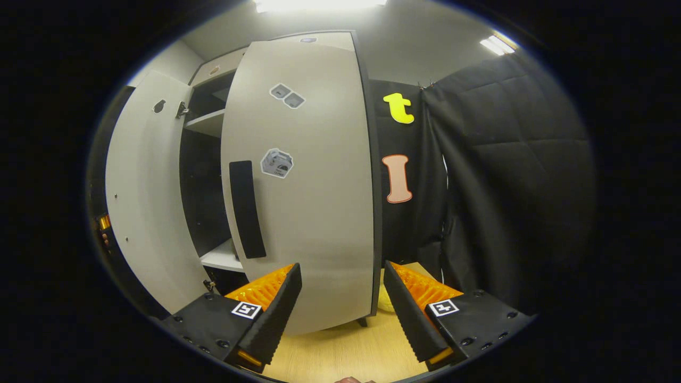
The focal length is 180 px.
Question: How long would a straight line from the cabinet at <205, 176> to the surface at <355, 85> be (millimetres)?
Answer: Approximately 532 millimetres.

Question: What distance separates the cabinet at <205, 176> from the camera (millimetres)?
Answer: 426 millimetres.

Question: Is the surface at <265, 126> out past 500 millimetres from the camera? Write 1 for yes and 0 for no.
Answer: 0

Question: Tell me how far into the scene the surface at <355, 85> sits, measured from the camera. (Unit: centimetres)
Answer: 26.0 centimetres or so.

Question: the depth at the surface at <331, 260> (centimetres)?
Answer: That's 28.6 centimetres.

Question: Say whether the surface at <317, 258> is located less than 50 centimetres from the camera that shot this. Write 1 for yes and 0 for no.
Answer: 1

